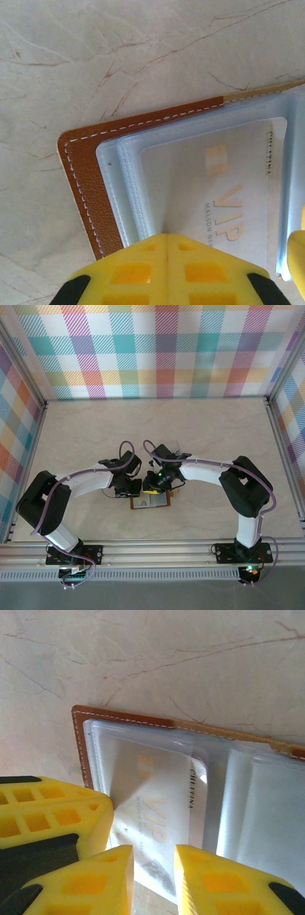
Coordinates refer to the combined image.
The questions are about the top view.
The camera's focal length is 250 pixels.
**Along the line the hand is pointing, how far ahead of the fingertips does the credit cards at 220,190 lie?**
1.0cm

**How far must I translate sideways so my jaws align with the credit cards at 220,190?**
right: 2.0cm

